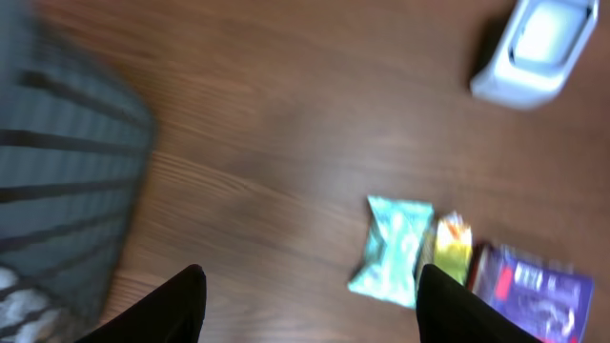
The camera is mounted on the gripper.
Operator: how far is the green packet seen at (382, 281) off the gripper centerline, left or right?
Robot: Right: 10.0 centimetres.
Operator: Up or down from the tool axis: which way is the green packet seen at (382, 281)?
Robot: Down.
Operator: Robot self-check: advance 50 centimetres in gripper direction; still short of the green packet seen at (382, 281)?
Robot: No.
